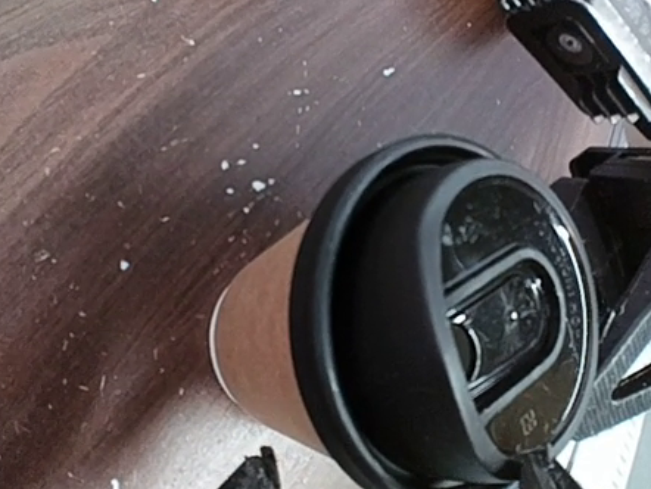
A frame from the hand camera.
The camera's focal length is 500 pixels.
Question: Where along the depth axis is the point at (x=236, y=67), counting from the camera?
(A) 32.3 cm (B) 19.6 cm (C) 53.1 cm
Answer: B

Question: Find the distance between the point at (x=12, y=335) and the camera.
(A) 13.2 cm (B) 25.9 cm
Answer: A

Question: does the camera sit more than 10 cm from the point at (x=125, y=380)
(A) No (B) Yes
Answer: B

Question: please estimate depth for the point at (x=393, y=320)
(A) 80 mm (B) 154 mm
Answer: A

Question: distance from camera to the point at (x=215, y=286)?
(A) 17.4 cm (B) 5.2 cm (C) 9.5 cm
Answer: A

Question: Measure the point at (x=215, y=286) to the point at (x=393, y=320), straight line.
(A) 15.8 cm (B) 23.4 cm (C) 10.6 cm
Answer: C

